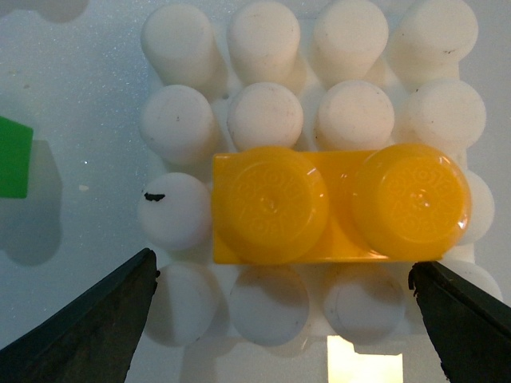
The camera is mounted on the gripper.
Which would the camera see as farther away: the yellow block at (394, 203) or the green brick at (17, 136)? green brick
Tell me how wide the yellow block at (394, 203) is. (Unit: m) 0.029
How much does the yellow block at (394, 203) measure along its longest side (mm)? 58
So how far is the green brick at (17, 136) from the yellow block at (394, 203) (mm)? 142
